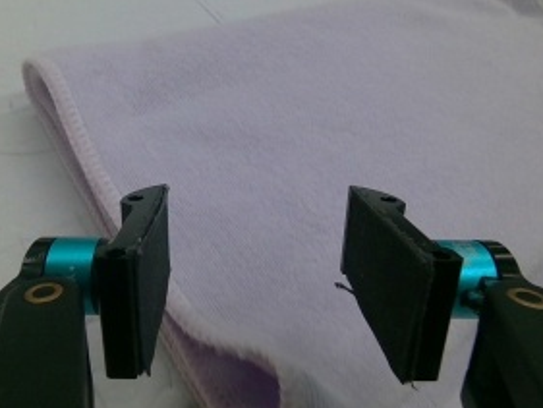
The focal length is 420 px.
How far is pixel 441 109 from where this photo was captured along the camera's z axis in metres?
0.242

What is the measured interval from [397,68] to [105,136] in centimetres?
17.3

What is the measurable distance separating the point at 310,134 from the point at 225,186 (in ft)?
0.180

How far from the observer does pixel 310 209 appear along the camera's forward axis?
0.551 feet

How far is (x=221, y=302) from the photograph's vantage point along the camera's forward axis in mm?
121

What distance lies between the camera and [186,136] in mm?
167

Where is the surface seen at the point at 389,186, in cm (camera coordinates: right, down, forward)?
(5.1, -0.8, 19.3)

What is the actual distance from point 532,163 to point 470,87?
0.056 m

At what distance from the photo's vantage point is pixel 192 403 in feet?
0.343

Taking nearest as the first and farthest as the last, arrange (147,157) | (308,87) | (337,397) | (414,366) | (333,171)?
(414,366)
(337,397)
(147,157)
(333,171)
(308,87)

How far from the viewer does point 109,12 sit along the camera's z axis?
207 mm

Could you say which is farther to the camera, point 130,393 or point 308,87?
point 308,87

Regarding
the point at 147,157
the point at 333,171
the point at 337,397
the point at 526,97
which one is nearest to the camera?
the point at 337,397

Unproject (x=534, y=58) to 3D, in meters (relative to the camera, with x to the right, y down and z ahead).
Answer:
(0.177, -0.099, 0.309)

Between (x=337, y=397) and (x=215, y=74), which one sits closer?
(x=337, y=397)

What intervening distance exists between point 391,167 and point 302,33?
9.4cm

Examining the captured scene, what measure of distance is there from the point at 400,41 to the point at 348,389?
221 mm

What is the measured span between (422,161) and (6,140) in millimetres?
183

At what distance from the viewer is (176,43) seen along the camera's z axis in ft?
0.623

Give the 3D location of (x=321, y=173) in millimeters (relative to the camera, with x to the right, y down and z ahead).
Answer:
(21, -13, 183)

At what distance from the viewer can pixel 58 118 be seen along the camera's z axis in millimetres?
139

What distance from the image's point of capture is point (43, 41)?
7.09 inches

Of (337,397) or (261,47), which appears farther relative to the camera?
(261,47)
